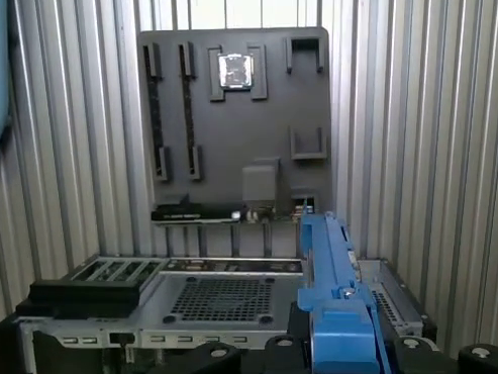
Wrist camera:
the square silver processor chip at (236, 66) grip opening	0.04 m.
